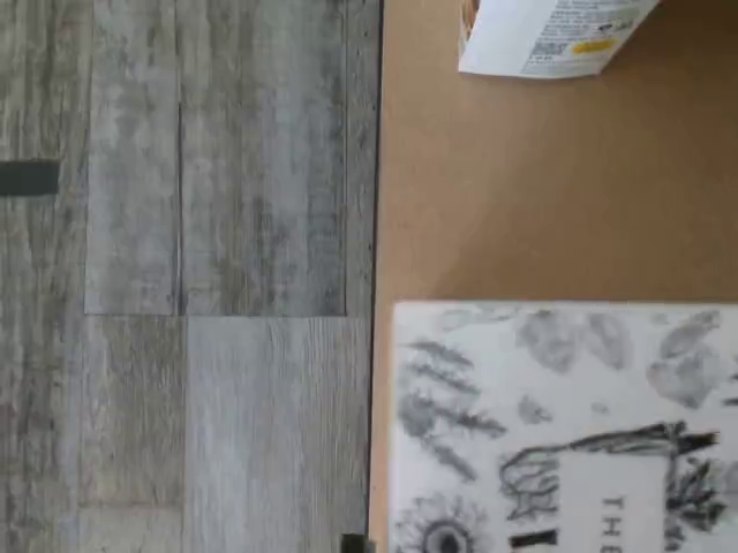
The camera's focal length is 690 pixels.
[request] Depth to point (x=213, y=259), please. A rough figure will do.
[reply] I'd estimate 36 centimetres.
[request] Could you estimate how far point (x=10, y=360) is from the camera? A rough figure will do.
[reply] The camera is 36 centimetres from point (x=10, y=360).
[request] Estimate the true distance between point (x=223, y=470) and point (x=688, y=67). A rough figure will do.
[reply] Close to 28 centimetres.
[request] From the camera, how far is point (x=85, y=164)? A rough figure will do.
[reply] 36 centimetres or so.
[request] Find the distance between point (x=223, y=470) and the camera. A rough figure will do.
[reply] The camera is 36 centimetres from point (x=223, y=470).
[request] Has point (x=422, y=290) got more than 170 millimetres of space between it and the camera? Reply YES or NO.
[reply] YES.
